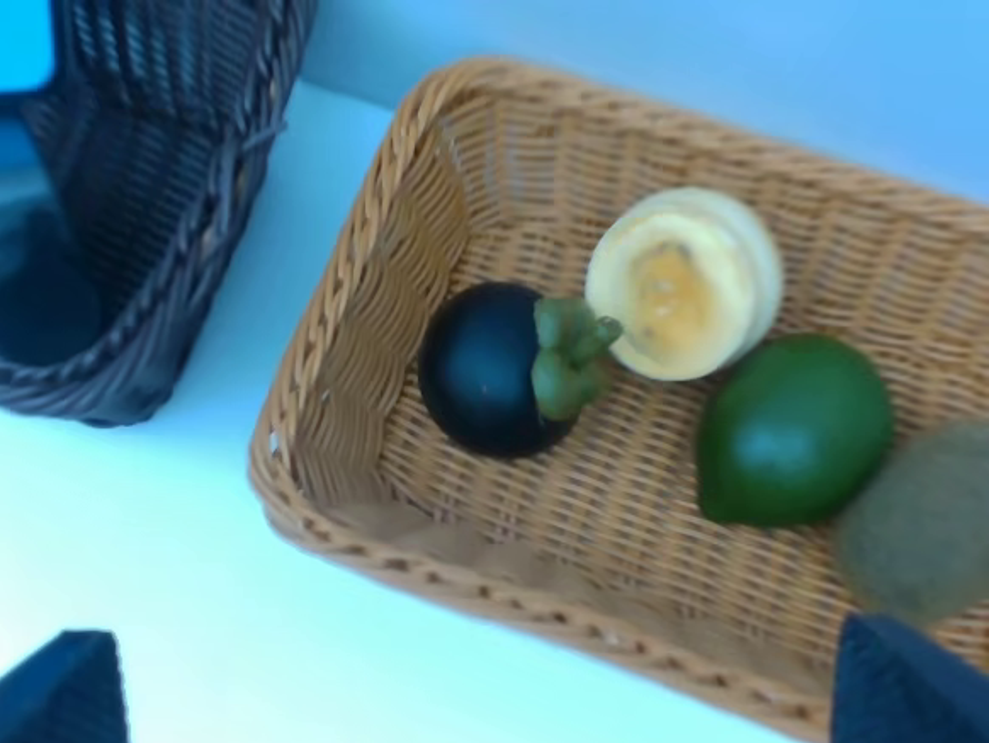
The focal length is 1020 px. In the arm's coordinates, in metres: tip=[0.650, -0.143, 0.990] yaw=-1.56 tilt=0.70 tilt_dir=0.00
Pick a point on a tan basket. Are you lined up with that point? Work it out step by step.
Tan basket: pixel (507, 162)
Where the gripper would land if lowered vertically: (452, 722)
Gap right in the picture ≈ 0.023 m
Gap up in the picture ≈ 0.215 m
Picture right, in the arm's axes = (cos(yaw), sin(yaw)) = (cos(-1.56), sin(-1.56)) = (0.011, -1.000)
Picture up, in the arm's axes = (-sin(yaw), cos(yaw)) = (1.000, 0.011)
Move = gap right × picture right + gap up × picture up = 0.023 × (0.011, -1.000) + 0.215 × (1.000, 0.011) = (0.215, -0.021) m
New position = tip + move = (0.650, -0.143) + (0.215, -0.021) = (0.865, -0.164) m
Length of the move = √(0.215² + (-0.021)²) = 0.216 m
Lined up (within 0.02 m)? 0.216 ≥ 0.02, so no
